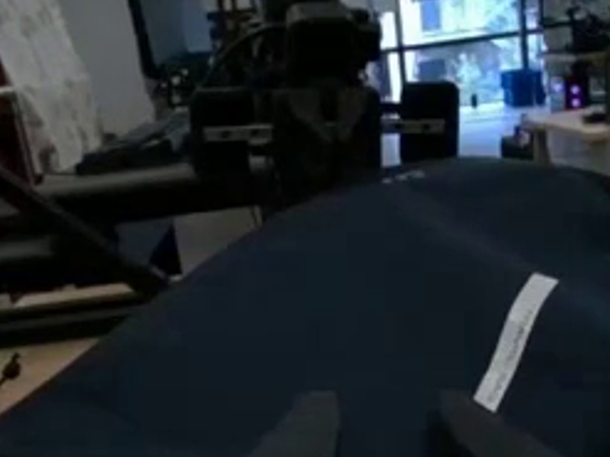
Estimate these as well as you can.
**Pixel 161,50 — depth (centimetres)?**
112.6 cm

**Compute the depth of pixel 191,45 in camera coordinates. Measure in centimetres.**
118.4 cm

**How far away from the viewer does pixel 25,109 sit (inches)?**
92.6 in

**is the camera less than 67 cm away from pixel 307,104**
Yes

